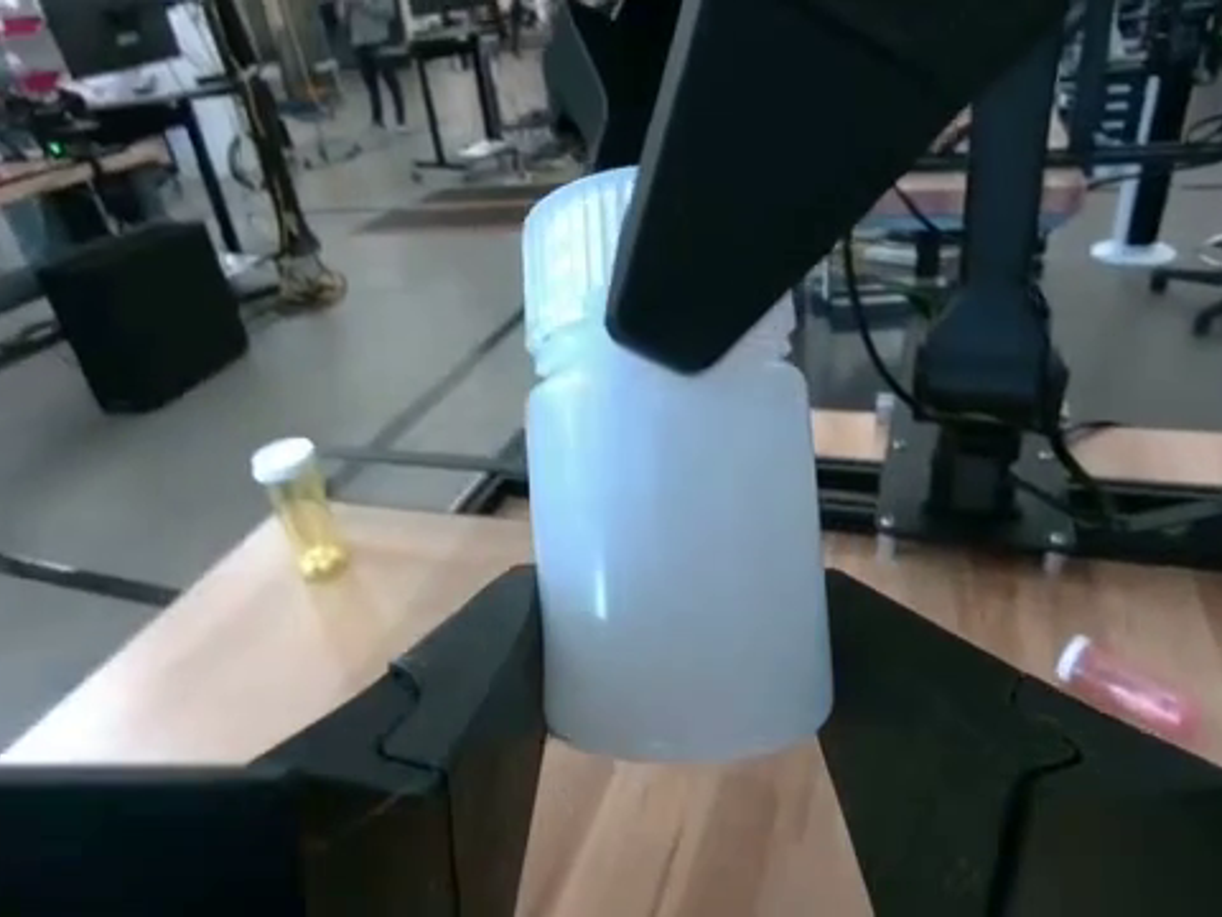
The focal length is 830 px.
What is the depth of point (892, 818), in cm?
8.1
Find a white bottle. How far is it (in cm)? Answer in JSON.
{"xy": [670, 457], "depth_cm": 9.0}
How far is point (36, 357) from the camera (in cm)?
355.0
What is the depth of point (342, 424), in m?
2.724
